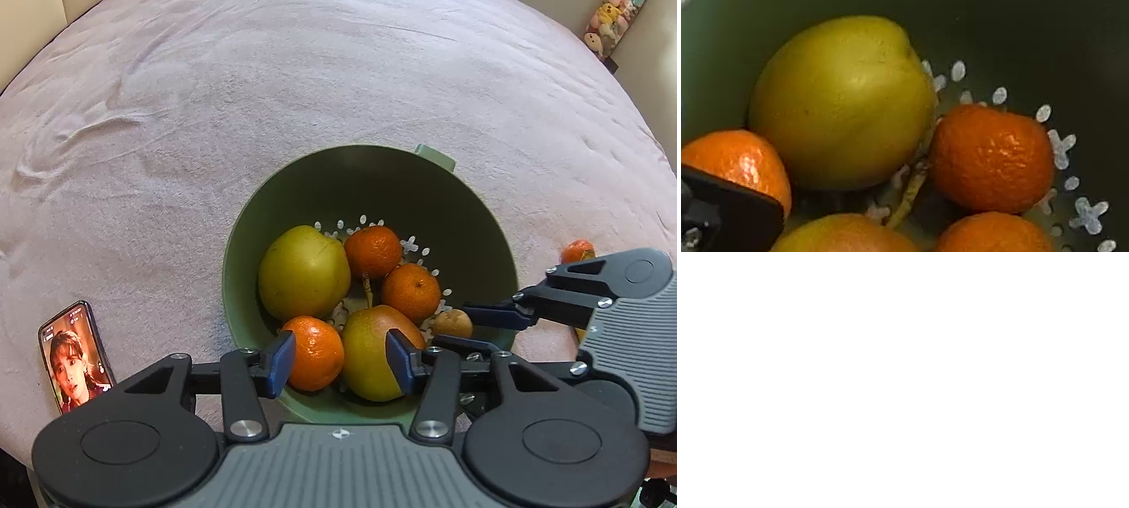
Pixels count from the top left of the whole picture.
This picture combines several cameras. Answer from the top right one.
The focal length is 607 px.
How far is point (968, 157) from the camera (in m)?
0.209
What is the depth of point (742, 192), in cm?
12.6
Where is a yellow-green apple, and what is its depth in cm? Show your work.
Location: (842, 101)
Edge pixels: (778, 154), (914, 53)
Apparent span = √((914 - 778)² + (154 - 53)²) = 169 px
Real span ≈ 6.0 cm
Depth = focal length × real span / apparent span = 607 × 6.0 / 169 = 21.6 cm
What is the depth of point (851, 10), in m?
0.224
